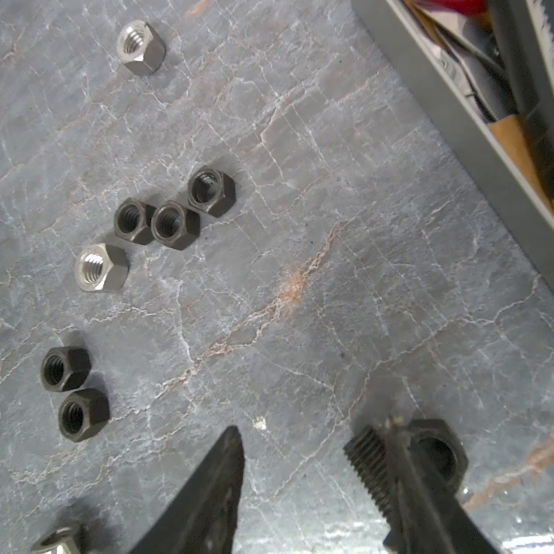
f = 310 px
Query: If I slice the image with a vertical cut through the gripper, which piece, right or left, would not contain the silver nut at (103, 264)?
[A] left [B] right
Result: B
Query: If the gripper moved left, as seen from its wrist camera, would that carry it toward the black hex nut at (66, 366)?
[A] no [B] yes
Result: B
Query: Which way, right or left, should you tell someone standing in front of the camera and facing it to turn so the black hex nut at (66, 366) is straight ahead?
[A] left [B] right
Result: B
